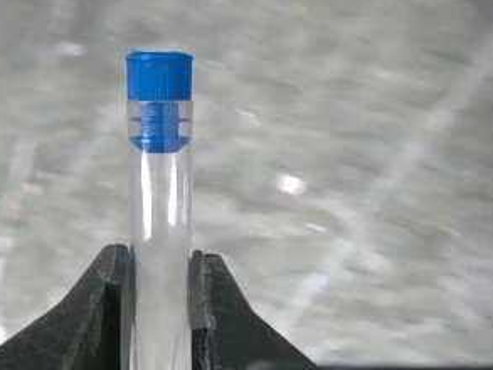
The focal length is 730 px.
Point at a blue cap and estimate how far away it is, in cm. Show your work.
Position in the image: (159, 71)
Opposite edges: (127, 75), (190, 75)
Span in pixels = 190 − 127 = 63 px
Real span ≈ 1.2 cm
Depth = focal length × real span ÷ span in pixels = 730 × 1.2 ÷ 63 = 13.9 cm
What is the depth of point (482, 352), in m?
0.224
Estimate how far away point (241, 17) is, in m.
0.272
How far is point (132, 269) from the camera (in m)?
0.143
